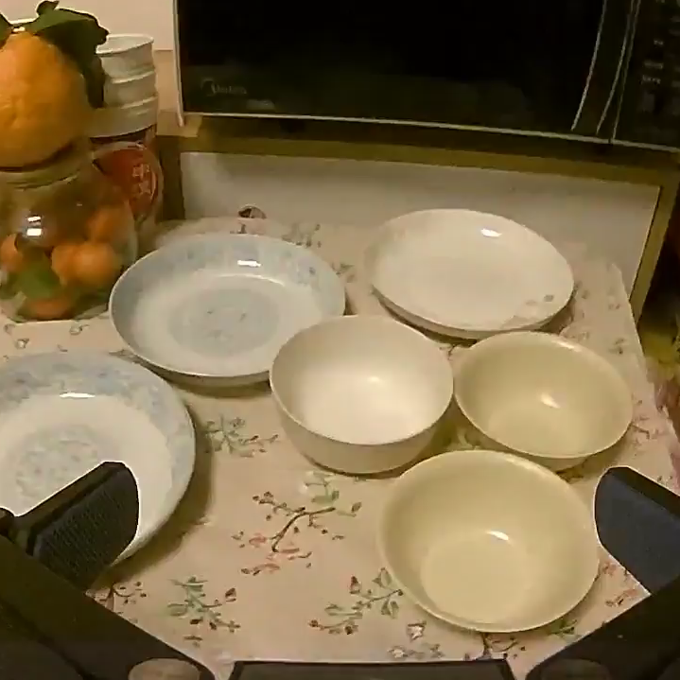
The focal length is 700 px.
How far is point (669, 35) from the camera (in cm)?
48.6
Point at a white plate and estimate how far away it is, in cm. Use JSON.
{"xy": [462, 273], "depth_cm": 58.4}
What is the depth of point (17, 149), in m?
0.420
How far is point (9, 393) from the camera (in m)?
0.418
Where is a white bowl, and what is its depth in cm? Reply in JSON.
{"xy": [488, 538], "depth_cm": 37.2}
